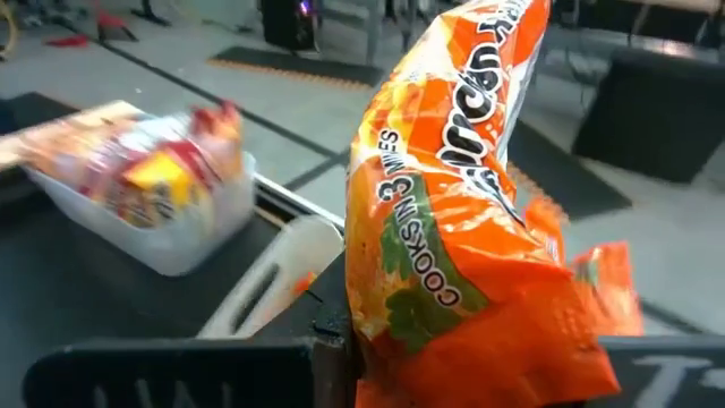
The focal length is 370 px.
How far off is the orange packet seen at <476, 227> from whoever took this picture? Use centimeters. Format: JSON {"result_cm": 5.7}
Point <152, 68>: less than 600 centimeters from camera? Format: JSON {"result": true}
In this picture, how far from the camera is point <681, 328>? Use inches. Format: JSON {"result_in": 50.4}
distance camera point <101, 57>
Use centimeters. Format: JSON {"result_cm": 301.2}
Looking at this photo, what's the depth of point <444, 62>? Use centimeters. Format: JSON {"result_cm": 8.2}
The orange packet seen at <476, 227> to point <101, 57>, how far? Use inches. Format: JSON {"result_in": 151.4}
